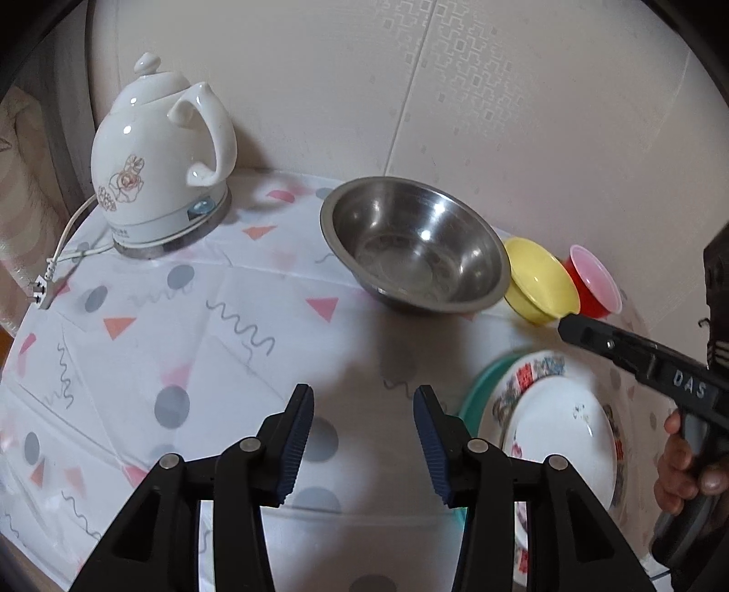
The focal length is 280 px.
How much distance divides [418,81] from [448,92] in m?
0.037

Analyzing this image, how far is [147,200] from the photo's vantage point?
0.173m

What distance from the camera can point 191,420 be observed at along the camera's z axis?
0.155m

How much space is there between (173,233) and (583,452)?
0.447 metres

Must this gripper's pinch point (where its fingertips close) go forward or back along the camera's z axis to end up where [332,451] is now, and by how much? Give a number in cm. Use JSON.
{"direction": "forward", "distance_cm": 3.7}

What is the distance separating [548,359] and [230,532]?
247mm

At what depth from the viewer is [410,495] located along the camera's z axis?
159 millimetres

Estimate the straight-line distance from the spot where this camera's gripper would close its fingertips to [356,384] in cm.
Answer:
6.7

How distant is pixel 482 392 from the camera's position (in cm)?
19.7

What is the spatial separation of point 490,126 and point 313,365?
0.339m

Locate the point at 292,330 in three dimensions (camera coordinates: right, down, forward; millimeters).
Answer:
(-53, 10, 209)

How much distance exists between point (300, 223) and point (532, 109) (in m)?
0.323

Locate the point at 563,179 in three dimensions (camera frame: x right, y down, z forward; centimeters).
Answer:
(29.8, -20.5, 29.7)

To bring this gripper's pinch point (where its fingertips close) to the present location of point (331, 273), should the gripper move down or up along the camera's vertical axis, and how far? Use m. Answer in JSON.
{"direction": "up", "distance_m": 0.074}

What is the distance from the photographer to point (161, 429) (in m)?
0.145

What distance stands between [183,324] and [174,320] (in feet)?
0.035

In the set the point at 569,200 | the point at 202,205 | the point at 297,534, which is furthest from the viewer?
the point at 569,200

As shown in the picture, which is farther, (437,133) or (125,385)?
(437,133)

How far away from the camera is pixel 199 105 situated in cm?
13.0

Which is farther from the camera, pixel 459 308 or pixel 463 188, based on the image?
pixel 463 188

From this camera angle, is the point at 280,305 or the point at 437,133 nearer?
the point at 280,305

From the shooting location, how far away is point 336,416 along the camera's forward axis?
180 mm

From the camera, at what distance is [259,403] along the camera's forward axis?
0.174 metres

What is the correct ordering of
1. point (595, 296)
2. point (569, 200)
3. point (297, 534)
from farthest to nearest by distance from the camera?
point (569, 200) → point (595, 296) → point (297, 534)

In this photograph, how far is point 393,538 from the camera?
0.140 m

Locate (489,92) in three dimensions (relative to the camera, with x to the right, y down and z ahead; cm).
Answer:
(14.9, -26.4, 22.1)

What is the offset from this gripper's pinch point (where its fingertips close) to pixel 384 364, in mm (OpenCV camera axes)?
(17, 1, 79)
